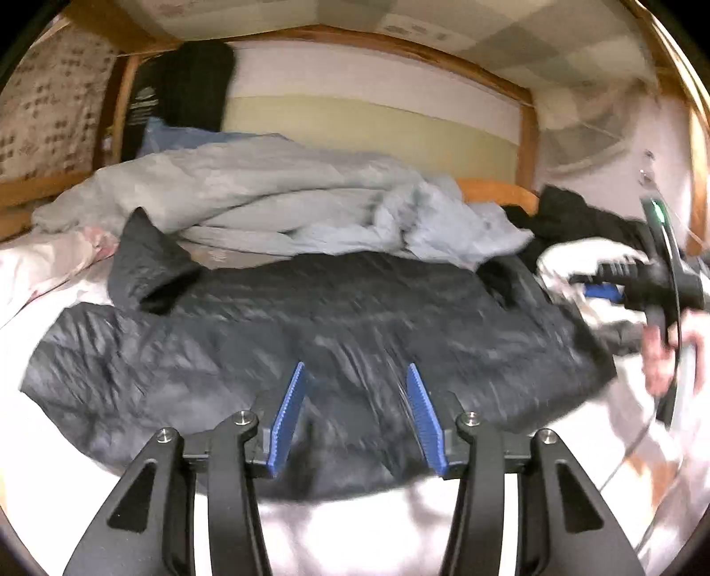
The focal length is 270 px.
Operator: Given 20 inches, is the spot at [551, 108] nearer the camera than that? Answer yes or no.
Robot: No.
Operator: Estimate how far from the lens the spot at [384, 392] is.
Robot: Around 8.0 inches.
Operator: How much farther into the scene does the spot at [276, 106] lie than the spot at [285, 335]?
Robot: Around 25.5 inches.
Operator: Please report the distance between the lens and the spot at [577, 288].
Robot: Around 12.8 inches.
